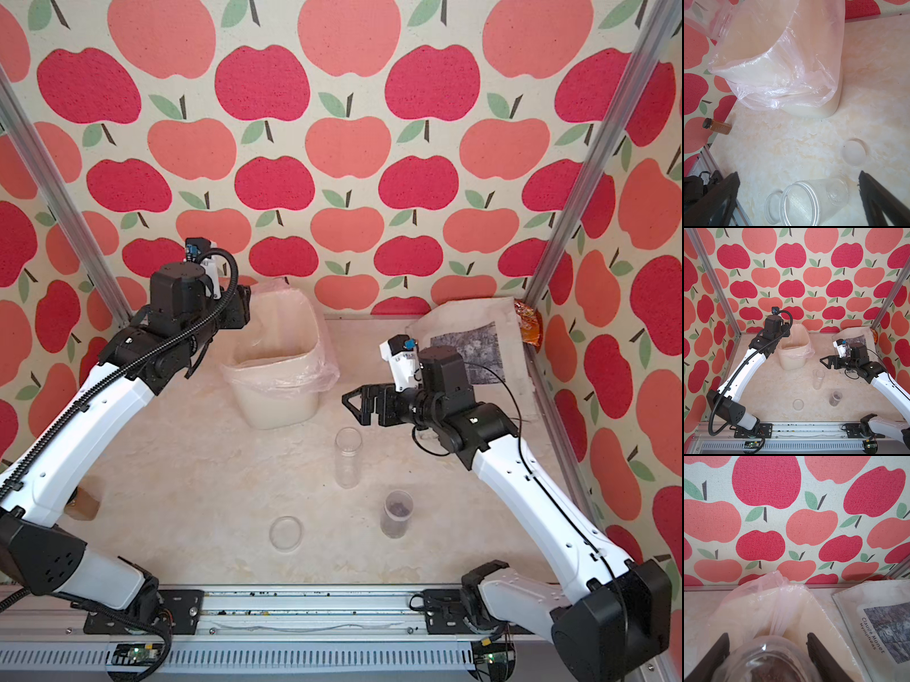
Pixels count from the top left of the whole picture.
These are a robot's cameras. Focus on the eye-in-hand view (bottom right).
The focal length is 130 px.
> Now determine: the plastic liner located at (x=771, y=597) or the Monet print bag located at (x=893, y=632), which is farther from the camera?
Monet print bag
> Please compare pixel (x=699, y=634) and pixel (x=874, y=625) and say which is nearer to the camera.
pixel (x=699, y=634)
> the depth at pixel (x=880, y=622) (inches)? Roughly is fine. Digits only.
20
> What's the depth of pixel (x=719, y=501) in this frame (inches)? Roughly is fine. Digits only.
12
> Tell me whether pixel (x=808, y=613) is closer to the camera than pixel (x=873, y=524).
Yes
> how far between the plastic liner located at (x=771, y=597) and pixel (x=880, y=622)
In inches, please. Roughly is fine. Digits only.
17
